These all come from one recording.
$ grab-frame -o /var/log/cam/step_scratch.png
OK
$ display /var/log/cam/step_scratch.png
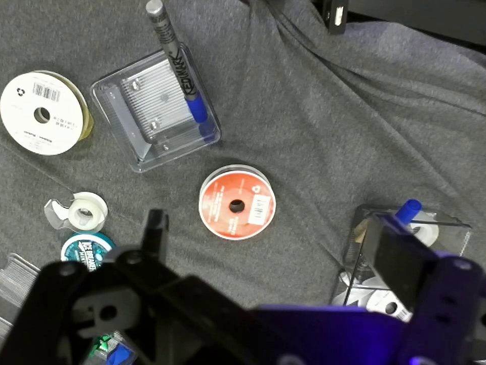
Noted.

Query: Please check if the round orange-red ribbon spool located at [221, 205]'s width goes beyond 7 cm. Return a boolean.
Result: true
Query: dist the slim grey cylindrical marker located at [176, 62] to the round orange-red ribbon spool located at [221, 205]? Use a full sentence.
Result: Measured point to point, the slim grey cylindrical marker located at [176, 62] and the round orange-red ribbon spool located at [221, 205] are 22.0 cm apart.
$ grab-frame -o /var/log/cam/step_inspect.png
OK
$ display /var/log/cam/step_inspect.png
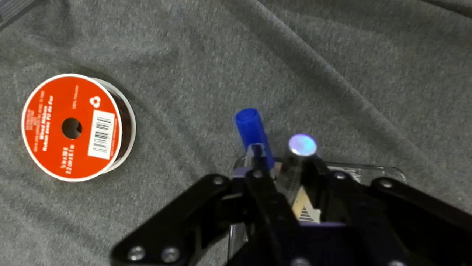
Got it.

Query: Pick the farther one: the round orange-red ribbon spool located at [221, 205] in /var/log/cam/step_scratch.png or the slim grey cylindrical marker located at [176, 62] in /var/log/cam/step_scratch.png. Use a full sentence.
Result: Out of the round orange-red ribbon spool located at [221, 205] in /var/log/cam/step_scratch.png and the slim grey cylindrical marker located at [176, 62] in /var/log/cam/step_scratch.png, the one further from the camera is the round orange-red ribbon spool.
